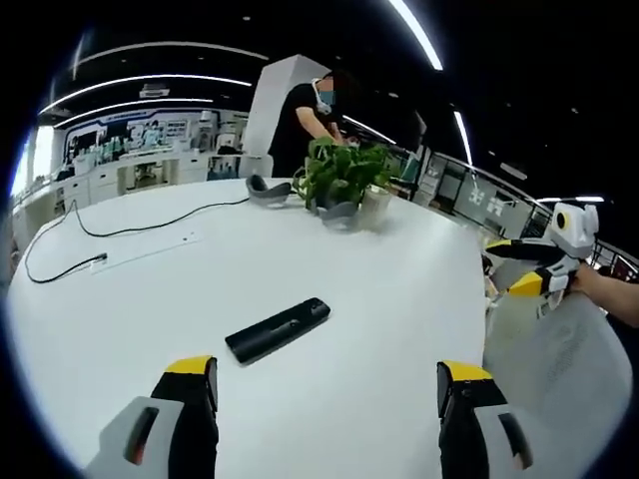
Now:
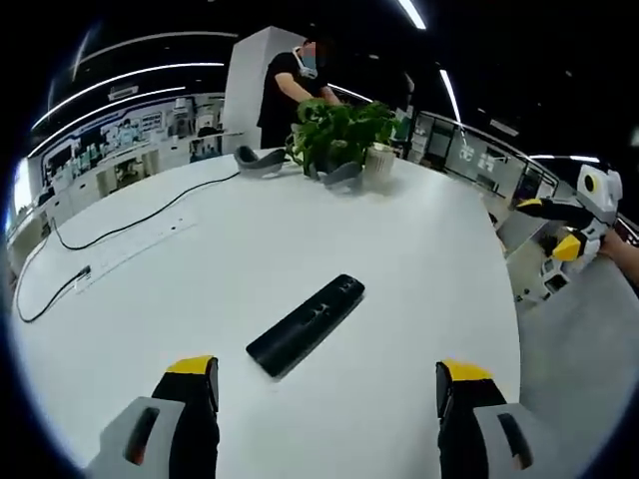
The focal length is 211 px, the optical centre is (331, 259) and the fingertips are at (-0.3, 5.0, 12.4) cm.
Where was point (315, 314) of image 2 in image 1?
[283, 324]
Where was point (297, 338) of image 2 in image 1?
[265, 339]
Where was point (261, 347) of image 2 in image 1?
[237, 340]
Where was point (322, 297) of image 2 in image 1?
[293, 313]
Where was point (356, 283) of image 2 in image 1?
[324, 306]
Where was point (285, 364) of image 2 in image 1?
[252, 356]
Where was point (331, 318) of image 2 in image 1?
[296, 330]
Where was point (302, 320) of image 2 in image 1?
[272, 326]
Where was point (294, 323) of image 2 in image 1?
[265, 327]
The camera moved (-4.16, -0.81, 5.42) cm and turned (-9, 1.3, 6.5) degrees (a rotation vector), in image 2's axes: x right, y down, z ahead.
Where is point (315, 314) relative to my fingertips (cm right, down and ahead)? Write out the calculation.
In image 1: (283, 324)
Lens distortion: small
Corrected for the turn = (283, 324) rotated by (9, -1.3, -6.5) degrees = (285, 294)
Disparity in x = 285 − 315 = -30 px
Pixels from centre = 285 − 331 = -46 px
Depth = (focal length × move right − pixels from centre × move ahead) / disparity = (211 × (-4.16) − (-46) × 5.42) / (-30) = (-877.76 − (-249.32)) / (-30) = -628.44 / (-30) = 20.9 cm
Right of the camera ≈ -1.7 cm
Down from the camera ≈ 5.7 cm
Offset = (right, down, depth) − fingertips = (-1.7, 5.7, 20.9) − (-0.3, 5.0, 12.4) = (-1.4, 0.7, 8.5) cm
Would the fingertips close on that exact spot? no
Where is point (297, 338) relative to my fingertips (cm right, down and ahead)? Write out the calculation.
In image 1: (265, 339)
Lens distortion: too large to triangulate
Depth by eye ≈ 18.4 cm
Right of the camera ≈ -3.2 cm
Down from the camera ≈ 7.4 cm
Offset = (right, down, depth) − fingertips = (-3.2, 7.4, 18.4) − (-0.3, 5.0, 12.4) = (-2.9, 2.4, 6.0) cm
Would the fingertips close on that exact spot? no
